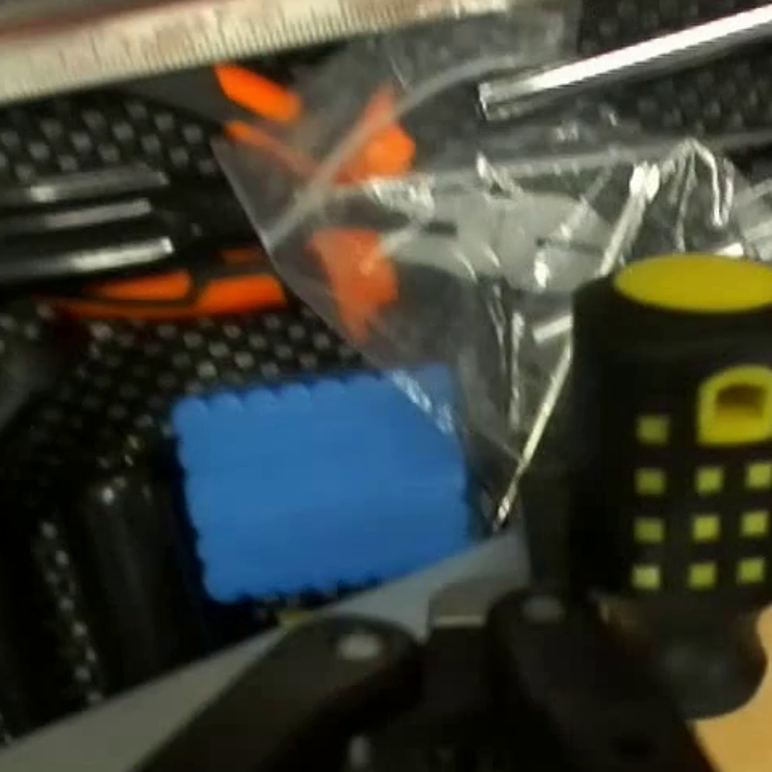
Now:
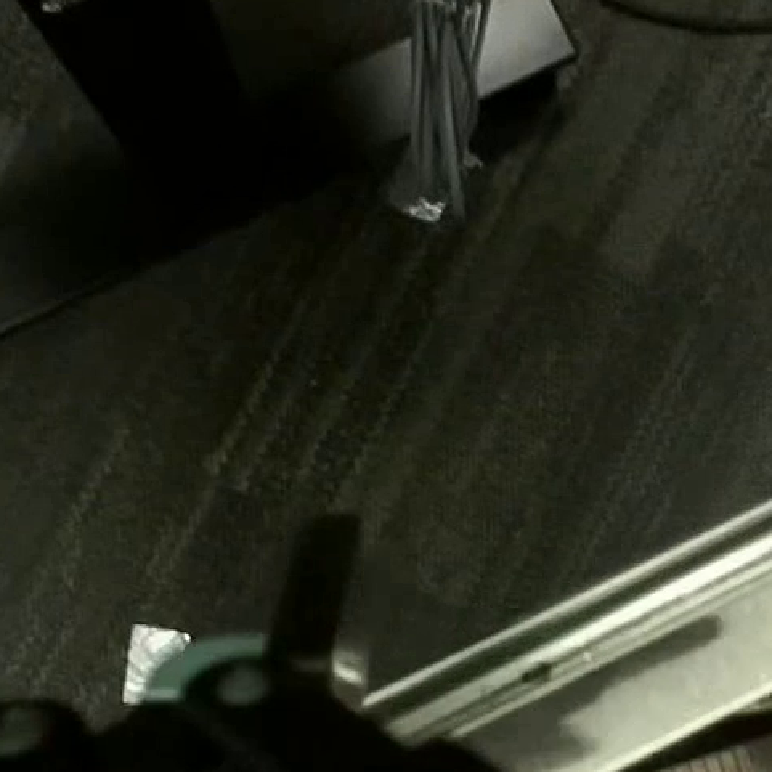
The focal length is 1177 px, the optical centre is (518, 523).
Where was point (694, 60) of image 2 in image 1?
out of view
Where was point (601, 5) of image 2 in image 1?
out of view
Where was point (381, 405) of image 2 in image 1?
out of view
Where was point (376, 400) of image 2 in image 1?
out of view
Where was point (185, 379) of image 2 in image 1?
out of view
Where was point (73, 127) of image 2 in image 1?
out of view
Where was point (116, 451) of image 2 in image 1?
out of view
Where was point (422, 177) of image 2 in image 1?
out of view
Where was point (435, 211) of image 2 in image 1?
out of view
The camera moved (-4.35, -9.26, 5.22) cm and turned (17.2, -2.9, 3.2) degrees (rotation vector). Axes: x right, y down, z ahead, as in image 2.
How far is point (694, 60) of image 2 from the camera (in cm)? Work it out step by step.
In image 1: out of view, so can't triangulate
Depth ≈ 115.9 cm
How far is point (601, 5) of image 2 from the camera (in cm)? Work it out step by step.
In image 1: out of view, so can't triangulate
Depth ≈ 115.4 cm
